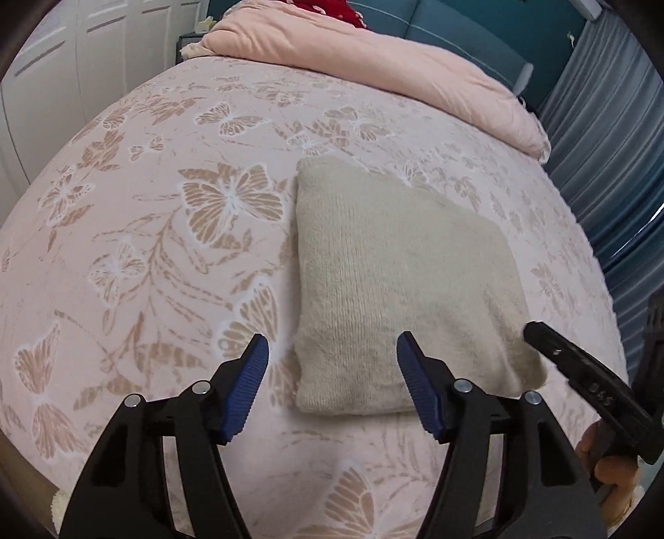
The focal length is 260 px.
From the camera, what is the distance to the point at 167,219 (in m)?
0.23

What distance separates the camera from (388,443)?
174 mm

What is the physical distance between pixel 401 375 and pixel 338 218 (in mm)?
130

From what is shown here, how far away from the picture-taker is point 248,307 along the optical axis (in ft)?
0.69

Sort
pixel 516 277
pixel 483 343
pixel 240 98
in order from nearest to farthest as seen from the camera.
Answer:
pixel 483 343
pixel 516 277
pixel 240 98

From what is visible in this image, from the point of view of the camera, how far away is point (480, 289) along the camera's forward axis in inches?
8.59

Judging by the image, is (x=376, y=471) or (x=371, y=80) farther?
(x=371, y=80)

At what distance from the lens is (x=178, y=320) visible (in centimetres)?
18.2

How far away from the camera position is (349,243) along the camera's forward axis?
0.19 metres

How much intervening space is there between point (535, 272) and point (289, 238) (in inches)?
18.70

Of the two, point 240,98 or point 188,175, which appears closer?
point 188,175

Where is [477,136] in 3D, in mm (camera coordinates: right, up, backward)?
(574, 522, -785)

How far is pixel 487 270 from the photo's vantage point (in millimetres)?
236

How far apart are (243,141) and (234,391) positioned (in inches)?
14.10

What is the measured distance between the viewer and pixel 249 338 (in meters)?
0.20

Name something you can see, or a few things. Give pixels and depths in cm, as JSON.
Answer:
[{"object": "bed", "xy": [145, 257], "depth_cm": 19.8}, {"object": "folded cloth", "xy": [399, 290], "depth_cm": 17.8}]

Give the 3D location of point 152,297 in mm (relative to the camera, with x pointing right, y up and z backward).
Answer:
(-156, -24, -182)

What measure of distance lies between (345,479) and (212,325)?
166mm
